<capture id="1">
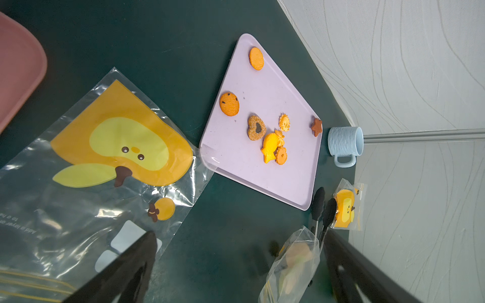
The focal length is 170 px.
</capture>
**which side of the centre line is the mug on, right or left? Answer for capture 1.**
right

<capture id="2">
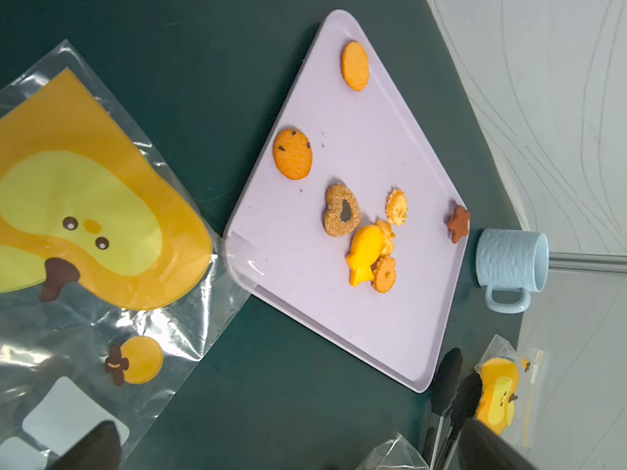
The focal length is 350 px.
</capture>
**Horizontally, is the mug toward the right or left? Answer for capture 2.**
right

